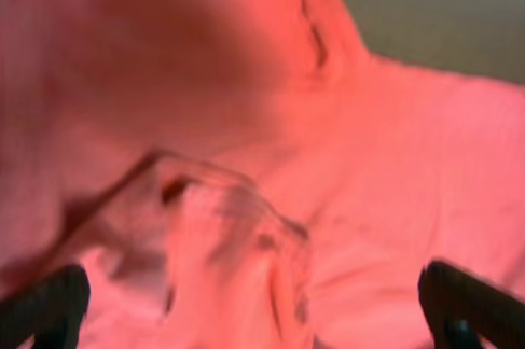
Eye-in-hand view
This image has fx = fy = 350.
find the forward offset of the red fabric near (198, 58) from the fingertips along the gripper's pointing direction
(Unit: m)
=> 0.134 m
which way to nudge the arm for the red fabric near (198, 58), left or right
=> left
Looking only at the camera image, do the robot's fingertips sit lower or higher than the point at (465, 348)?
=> higher
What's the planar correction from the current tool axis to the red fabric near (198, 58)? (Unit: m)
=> left by 0.031 m, up by 0.034 m
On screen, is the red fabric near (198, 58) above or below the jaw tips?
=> above
